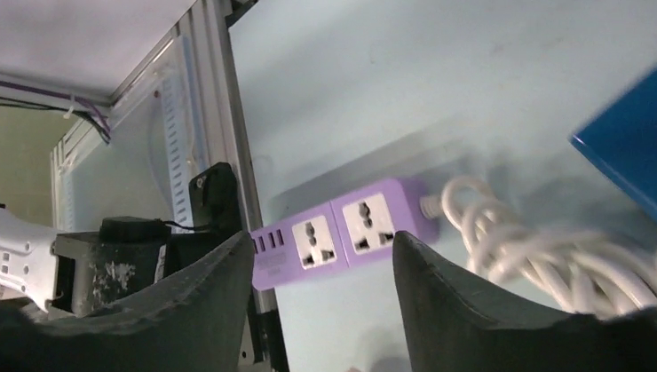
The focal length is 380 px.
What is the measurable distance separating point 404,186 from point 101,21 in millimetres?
433

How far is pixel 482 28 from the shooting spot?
0.795ft

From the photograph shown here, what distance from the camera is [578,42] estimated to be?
209mm

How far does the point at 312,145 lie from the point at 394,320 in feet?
0.510

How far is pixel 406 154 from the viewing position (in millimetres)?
271

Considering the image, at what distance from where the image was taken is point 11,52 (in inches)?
18.40

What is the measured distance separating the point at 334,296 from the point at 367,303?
0.103 feet

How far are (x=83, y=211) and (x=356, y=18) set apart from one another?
589 mm

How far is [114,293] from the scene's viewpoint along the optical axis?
266 mm

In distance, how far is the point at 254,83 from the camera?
0.382m

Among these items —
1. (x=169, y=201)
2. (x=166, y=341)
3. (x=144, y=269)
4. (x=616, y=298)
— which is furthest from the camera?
(x=169, y=201)

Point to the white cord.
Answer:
(547, 253)

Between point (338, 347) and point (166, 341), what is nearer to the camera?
point (166, 341)

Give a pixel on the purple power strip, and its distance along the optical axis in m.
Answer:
[344,231], 0.261 m

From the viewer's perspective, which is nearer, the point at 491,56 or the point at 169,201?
the point at 491,56

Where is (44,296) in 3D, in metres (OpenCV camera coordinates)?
(-0.218, 0.085, 0.287)

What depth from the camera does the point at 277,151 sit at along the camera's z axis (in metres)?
0.355

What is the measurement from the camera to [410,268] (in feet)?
0.368

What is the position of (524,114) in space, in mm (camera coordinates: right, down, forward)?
(114, -42, 224)
